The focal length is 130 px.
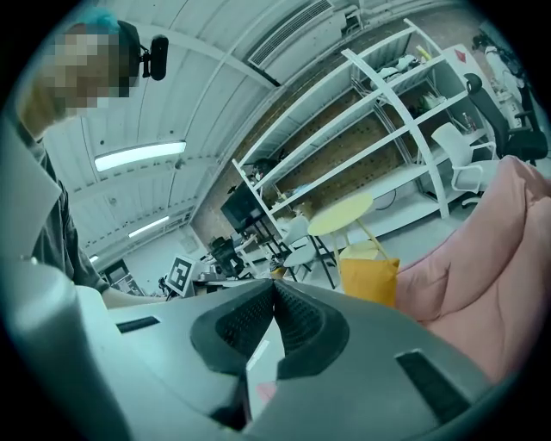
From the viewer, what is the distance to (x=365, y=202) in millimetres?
813

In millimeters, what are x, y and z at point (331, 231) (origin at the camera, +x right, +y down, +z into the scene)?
(353, 75, 790)

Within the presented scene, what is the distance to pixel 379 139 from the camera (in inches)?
50.01

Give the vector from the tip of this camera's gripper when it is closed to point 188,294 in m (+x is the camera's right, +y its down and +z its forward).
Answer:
(-0.131, 0.063, 0.058)

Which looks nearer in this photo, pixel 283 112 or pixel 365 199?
pixel 365 199

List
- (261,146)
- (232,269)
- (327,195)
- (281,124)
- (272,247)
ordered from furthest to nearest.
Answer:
(272,247) > (232,269) > (327,195) > (261,146) > (281,124)

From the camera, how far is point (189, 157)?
2.212m

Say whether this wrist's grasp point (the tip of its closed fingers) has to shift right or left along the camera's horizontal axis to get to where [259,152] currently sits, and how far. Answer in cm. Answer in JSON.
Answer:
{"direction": "left", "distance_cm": 23.4}

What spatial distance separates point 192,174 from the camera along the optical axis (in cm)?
280.0

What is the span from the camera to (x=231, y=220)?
2.724 metres

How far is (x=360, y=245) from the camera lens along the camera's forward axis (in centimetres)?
111.8

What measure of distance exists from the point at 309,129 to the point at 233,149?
5.083 ft

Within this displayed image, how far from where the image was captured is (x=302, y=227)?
5.008 ft

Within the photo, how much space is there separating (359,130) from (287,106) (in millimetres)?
1147

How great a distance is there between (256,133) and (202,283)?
255.1 centimetres

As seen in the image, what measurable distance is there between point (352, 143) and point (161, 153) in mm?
2541

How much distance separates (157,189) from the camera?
230.3 centimetres

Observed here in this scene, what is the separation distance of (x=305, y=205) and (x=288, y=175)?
0.688 metres

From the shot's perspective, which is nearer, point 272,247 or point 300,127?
point 300,127

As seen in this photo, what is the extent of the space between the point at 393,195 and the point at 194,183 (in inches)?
171.85

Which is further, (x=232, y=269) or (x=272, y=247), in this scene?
(x=272, y=247)

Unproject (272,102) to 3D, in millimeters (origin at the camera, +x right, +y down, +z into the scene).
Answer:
(-62, -1889, 1694)

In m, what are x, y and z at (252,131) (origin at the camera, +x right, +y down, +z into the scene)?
(-0.435, -1.626, 2.115)

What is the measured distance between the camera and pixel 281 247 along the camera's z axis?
8.797 feet

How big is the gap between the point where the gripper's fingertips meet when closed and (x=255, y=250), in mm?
3320

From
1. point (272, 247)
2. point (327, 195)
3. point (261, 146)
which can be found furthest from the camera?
point (272, 247)

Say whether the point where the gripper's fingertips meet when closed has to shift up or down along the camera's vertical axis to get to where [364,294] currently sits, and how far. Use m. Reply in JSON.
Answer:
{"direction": "down", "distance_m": 0.173}
